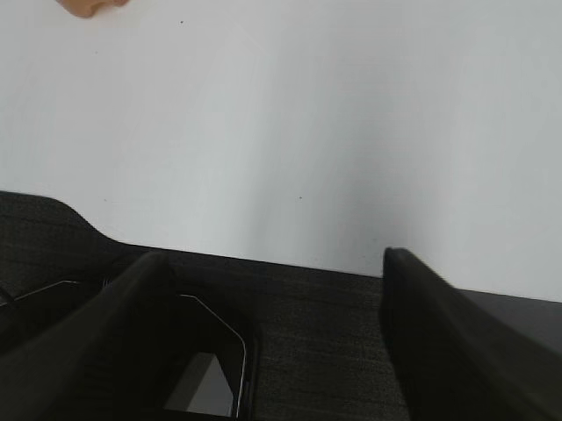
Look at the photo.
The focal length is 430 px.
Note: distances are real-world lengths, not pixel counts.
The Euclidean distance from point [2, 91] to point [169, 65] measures 0.120 metres.
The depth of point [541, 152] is 0.310 metres.
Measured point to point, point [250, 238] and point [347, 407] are 0.779 metres apart.
